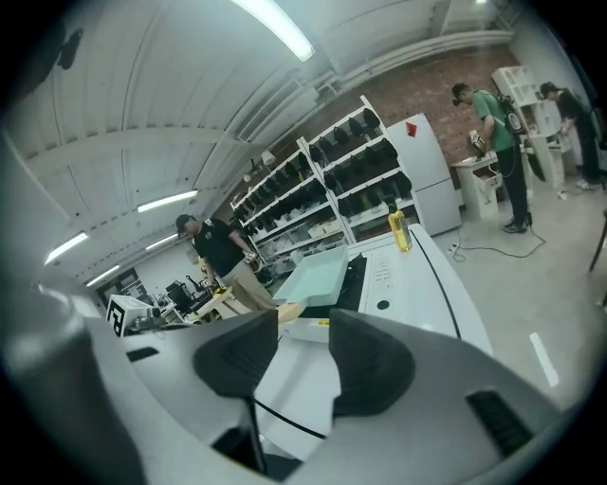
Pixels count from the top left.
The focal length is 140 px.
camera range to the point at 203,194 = 3.09 m
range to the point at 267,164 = 2.07 m
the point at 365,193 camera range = 1.62 m
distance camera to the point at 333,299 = 0.25 m
